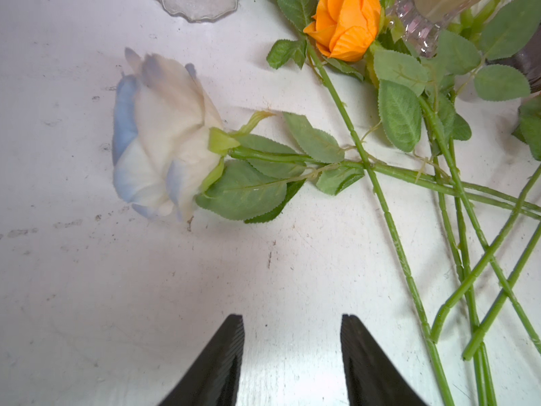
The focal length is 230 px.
If the orange rose seen at 346,28 and the white-blue rose seen at 161,141 were towed in a line straight toward the camera, would the orange rose seen at 346,28 be in front?
no
If you set aside whichever of the white-blue rose seen at 161,141 and the orange rose seen at 346,28 is farther from the camera, is the white-blue rose seen at 161,141 what remains?
yes
Seen by the camera, which item is not farther right, the orange rose seen at 346,28 or the white-blue rose seen at 161,141?
the white-blue rose
Would a small leftward step of the gripper, as seen by the wrist camera, shrink its side-to-side gap to the orange rose seen at 346,28?
no
Would the white-blue rose seen at 161,141 be on the left or right hand side of a person facing the camera head-on?
right
